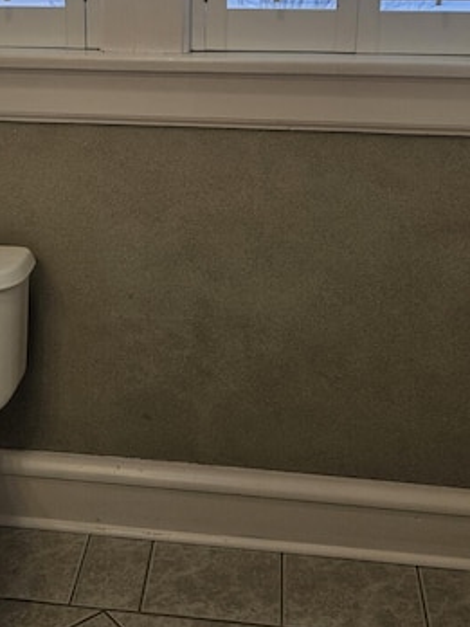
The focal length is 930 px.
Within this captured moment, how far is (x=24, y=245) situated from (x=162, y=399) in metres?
0.48

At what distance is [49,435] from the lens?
2271 mm

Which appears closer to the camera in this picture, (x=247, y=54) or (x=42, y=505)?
(x=247, y=54)

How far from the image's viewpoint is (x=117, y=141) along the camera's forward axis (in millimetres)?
1980

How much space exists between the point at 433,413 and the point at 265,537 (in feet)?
1.63

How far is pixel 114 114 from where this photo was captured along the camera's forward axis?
1.94m

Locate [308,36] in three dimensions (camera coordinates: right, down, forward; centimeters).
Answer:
(16, -57, 190)

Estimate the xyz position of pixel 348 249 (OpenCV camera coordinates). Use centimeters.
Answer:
(24, -14, 206)

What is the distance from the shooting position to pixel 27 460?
228cm

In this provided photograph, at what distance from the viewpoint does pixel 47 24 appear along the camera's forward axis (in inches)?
75.4

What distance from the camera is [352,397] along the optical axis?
2198 mm

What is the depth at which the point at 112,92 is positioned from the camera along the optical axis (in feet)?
6.29

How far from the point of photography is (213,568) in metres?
2.26

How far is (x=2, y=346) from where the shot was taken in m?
1.99

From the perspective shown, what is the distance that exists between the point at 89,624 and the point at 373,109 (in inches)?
48.5

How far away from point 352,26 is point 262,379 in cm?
81

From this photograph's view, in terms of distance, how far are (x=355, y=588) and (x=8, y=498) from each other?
32.6 inches

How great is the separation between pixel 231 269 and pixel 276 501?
0.57m

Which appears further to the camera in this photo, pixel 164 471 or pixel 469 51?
pixel 164 471

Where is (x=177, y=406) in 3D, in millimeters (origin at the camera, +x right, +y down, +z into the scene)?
(-138, 208, 2228)
